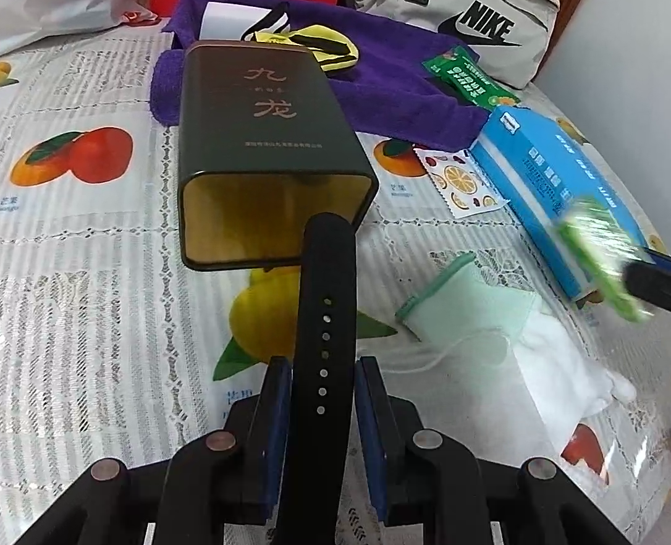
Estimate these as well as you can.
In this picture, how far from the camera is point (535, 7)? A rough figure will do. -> 420mm
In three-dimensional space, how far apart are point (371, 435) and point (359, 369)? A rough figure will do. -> 29mm
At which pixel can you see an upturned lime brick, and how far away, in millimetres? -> no upturned lime brick in view
